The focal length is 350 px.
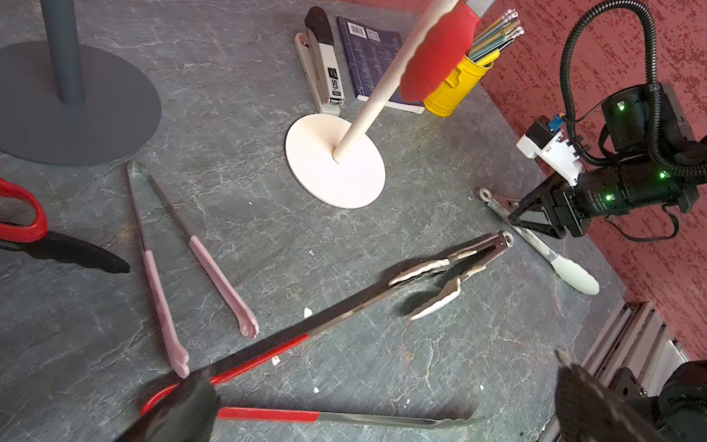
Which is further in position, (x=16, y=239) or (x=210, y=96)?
(x=210, y=96)

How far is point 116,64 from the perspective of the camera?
380mm

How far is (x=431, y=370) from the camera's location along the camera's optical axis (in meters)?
0.386

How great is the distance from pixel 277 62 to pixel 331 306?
0.330 meters

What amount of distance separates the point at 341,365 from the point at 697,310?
26.97 inches

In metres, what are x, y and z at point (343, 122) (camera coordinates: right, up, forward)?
(-0.013, 0.133, 0.493)

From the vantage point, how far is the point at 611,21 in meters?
0.579

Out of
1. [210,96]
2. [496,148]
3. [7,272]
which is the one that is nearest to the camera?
[7,272]

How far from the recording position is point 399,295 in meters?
0.410

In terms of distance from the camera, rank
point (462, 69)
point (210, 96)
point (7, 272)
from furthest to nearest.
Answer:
point (462, 69)
point (210, 96)
point (7, 272)

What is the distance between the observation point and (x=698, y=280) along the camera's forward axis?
58.3cm

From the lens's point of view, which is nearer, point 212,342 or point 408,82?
point 408,82

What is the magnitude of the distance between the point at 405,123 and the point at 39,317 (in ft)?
1.558

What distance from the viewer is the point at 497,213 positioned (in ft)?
1.858

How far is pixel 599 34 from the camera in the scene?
0.599m

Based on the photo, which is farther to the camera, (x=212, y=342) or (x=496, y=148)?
(x=496, y=148)

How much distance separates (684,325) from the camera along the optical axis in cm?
61.9

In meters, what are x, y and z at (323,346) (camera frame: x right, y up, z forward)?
(-0.027, -0.109, 0.347)

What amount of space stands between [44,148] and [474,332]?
465 mm

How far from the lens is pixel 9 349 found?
0.259 m

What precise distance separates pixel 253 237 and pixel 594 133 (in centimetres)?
67.6

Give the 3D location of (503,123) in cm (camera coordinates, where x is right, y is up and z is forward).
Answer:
(33.0, 19.9, 72.3)

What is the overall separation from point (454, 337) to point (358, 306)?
0.424 feet
